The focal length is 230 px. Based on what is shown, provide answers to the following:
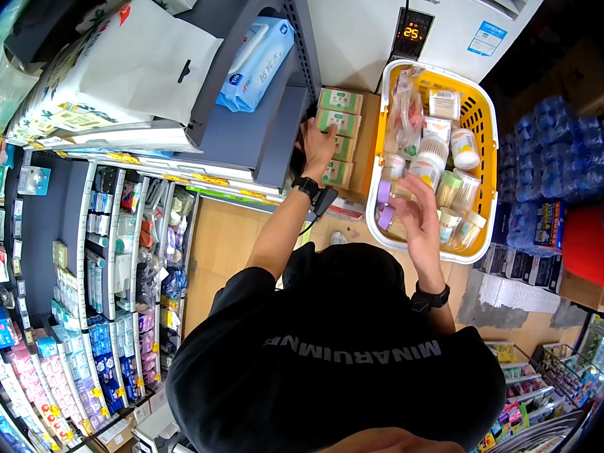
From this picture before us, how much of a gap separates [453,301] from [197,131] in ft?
6.545

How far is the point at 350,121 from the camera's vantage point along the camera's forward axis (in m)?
0.571

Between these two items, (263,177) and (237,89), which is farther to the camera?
(263,177)

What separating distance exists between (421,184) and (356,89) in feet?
1.399

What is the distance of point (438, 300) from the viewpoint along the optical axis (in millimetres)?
349

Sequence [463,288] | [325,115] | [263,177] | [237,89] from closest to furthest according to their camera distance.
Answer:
[237,89] < [263,177] < [325,115] < [463,288]

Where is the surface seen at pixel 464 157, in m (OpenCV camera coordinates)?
(0.389, -0.163, 0.440)

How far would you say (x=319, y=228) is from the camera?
5.209 ft

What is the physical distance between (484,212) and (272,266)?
484mm

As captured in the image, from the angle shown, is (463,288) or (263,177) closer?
(263,177)

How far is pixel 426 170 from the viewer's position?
0.423m

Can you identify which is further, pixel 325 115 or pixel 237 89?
pixel 325 115

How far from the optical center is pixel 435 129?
0.462 meters

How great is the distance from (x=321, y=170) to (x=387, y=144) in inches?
7.58

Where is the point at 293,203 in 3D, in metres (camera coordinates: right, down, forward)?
(-0.016, -0.046, 0.469)

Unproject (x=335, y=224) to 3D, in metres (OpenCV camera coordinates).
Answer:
(0.232, -0.013, 1.621)

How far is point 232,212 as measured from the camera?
67.83 inches

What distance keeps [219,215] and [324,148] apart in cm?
140.9

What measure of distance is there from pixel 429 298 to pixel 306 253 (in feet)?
1.256

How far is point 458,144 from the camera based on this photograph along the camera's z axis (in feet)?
1.440

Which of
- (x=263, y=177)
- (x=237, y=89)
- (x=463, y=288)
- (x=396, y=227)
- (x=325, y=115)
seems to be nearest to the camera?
(x=237, y=89)

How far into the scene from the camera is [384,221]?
43.9 cm

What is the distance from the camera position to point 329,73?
0.564 m
